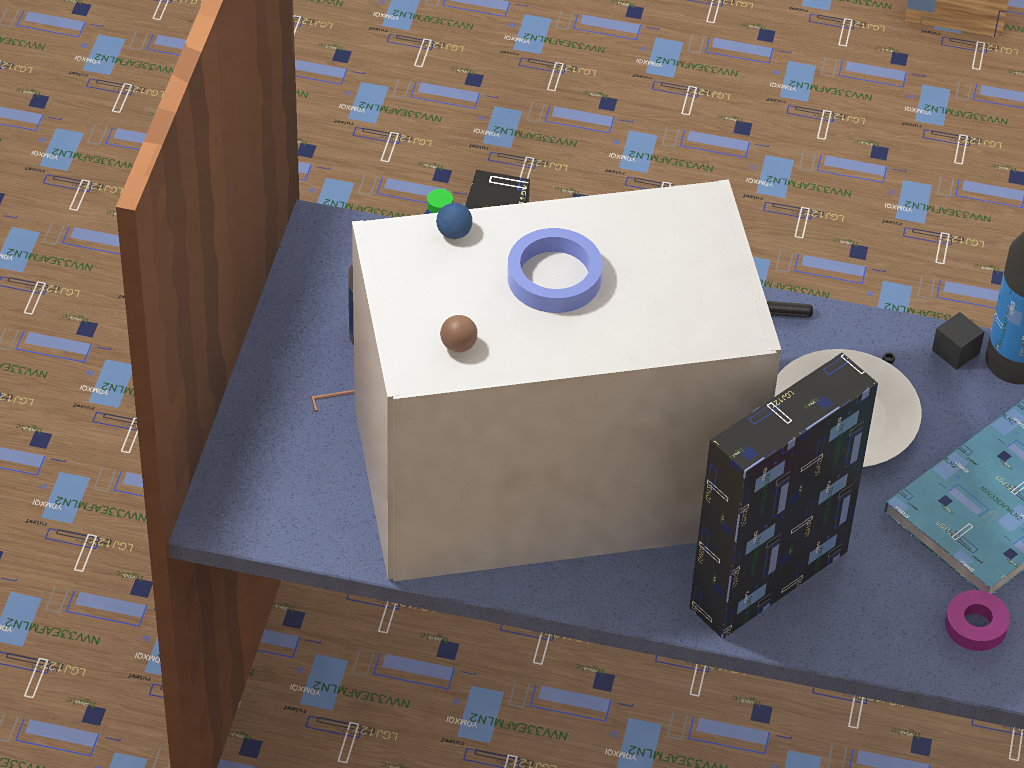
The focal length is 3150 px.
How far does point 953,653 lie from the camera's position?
350.0cm

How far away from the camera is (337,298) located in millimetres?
3812

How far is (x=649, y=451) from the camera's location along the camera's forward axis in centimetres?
344.3

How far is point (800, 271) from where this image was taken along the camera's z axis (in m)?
4.70

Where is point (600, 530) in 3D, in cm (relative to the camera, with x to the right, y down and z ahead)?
(9.9, 16.5, 353.8)

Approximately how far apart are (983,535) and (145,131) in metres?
1.77

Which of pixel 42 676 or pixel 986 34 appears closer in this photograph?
pixel 42 676

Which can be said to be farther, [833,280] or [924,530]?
[833,280]

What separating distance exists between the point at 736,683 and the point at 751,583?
77.8cm

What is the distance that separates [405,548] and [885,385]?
2.085 feet

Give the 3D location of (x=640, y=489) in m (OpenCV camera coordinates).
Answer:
(0.143, 0.117, 3.493)

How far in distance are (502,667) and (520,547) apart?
71.3cm

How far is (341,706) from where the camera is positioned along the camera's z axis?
13.690 feet

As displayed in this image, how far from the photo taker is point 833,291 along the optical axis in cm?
467.5

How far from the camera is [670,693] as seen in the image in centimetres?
420.2

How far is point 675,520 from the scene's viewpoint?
3.55 meters

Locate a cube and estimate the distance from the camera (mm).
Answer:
(958, 340), 3744 mm
